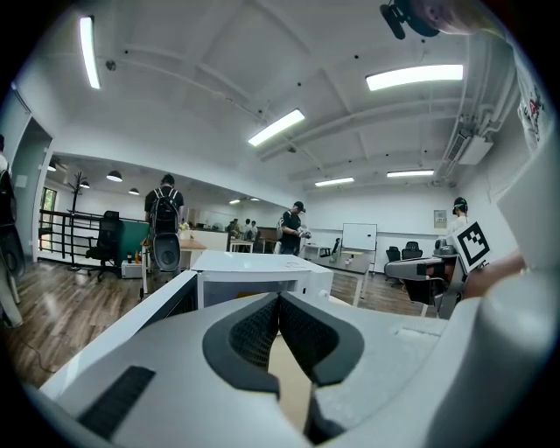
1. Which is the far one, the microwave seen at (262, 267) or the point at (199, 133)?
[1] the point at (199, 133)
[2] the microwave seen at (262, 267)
1
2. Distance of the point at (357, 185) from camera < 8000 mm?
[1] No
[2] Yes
2
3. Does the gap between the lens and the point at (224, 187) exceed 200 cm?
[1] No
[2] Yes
2
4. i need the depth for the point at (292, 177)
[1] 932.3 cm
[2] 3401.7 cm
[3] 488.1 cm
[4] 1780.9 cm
3
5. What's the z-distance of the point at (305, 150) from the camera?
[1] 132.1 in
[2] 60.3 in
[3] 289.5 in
1
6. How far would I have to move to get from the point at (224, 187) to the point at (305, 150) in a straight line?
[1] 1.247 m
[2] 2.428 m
2
